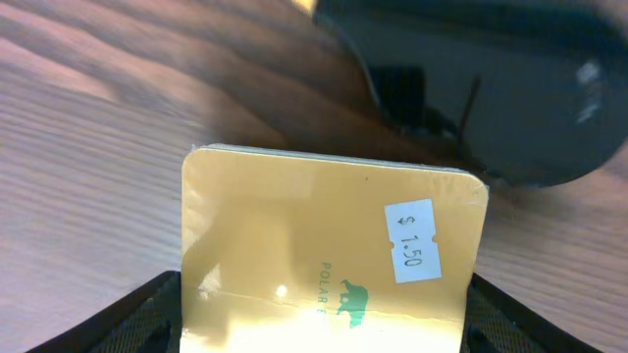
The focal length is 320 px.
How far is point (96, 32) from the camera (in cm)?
10.3
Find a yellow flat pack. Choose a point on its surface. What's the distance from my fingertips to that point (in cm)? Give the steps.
Where the fingertips would meet: pixel (313, 289), depth: about 9.5 cm
Yellow flat pack: pixel (324, 235), depth: about 8.1 cm
Ahead = object depth - fingertip depth = 8.1 - 9.5 = -1.4 cm
Right of the fingertips: about 0.3 cm
Down from the fingertips: about -1.9 cm
Total distance = sqrt(ahead^2 + right^2 + down^2) = sqrt((-1.4)^2 + 0.3^2 + (-1.9)^2) = 2.4 cm
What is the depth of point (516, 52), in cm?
7.8
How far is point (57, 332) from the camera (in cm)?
13.2
